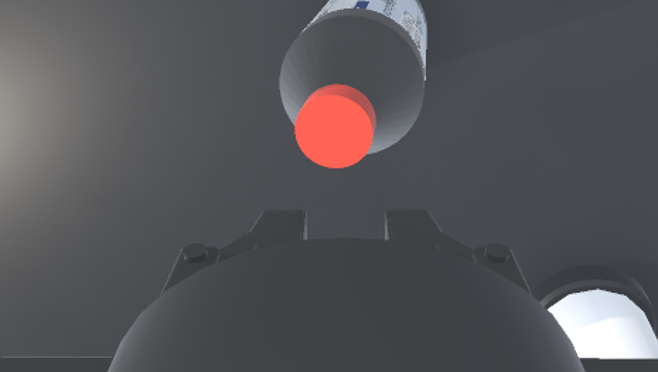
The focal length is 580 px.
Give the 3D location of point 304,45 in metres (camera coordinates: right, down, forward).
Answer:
(-0.011, -0.061, 0.250)

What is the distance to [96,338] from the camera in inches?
21.27

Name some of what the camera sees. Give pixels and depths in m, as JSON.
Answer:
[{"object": "bottle", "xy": [357, 72], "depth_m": 0.232}]

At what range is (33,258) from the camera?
0.506m

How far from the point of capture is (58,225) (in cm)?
48.4

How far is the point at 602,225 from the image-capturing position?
0.405 m

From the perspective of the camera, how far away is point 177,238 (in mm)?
471

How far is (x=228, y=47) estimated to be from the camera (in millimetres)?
388

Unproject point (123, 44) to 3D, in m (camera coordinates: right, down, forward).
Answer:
(-0.142, -0.098, 0.399)

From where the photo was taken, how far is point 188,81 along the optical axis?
404mm

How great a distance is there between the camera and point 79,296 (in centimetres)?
51.8

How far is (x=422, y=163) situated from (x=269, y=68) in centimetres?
12.5
